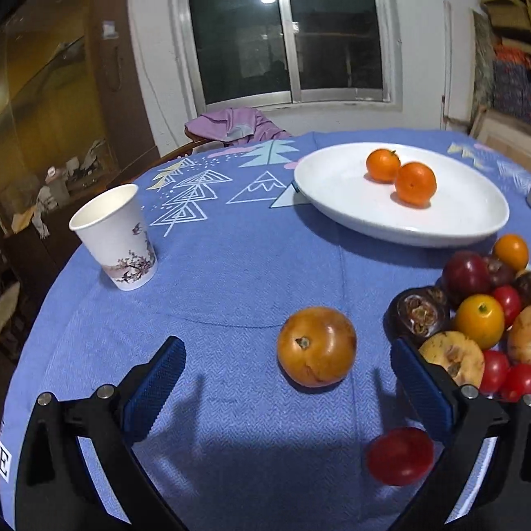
Which edge should a side-to-side scan start from, left or right, if the paper cup is meant to come ahead of the orange-brown round fruit at <317, 340>?

left

From which side of the photo should a sideways-moving cover start so that the paper cup stays visible longer than the red tomato at <401, 456>, right or left?

right

If the two were slid sideways, each keeping its distance from the camera, until they overlapped in the picture, which of the paper cup or the red tomato at <401, 456> would be on top?

the red tomato

Which word wrongly describes where the red tomato at <401, 456> is relative to the orange-brown round fruit at <317, 340>, right or left?

left

